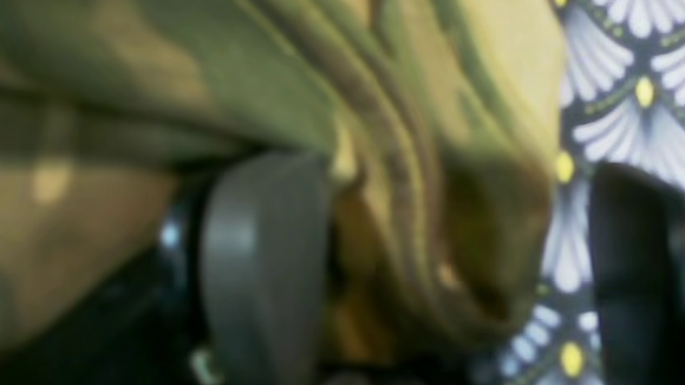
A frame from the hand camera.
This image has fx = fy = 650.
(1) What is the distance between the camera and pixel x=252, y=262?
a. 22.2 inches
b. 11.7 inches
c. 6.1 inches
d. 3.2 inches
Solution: d. 3.2 inches
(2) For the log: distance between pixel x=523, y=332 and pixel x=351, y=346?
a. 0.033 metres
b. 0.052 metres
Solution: a. 0.033 metres
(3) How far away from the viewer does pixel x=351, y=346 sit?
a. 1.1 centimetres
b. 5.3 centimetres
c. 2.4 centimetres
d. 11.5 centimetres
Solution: d. 11.5 centimetres
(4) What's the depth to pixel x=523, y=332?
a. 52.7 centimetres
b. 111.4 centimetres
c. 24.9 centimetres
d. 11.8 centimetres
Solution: d. 11.8 centimetres
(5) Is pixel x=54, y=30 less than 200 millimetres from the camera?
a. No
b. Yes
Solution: b. Yes
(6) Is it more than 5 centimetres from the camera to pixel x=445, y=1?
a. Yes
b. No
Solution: a. Yes
